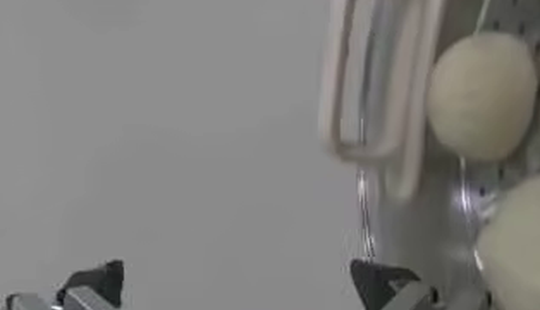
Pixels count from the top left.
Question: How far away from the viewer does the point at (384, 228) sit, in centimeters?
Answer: 36.8

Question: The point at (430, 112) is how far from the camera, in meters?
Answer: 0.359

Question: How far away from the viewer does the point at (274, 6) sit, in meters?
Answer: 0.550

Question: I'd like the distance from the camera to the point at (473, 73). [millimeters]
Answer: 336

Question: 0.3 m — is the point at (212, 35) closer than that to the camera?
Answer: no

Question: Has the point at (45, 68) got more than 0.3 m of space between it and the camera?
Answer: yes

